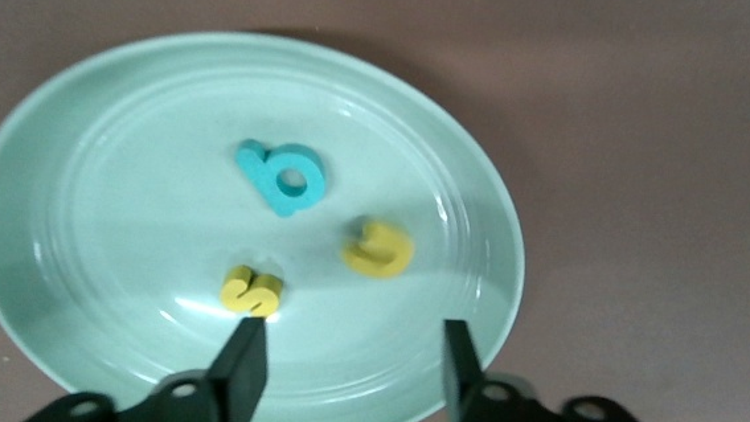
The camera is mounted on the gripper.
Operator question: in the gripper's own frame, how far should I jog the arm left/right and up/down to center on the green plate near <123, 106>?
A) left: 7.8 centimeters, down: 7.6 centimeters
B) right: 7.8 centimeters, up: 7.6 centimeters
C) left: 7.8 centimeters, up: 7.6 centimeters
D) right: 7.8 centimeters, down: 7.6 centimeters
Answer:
C) left: 7.8 centimeters, up: 7.6 centimeters
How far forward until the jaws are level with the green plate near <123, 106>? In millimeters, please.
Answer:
15 millimeters
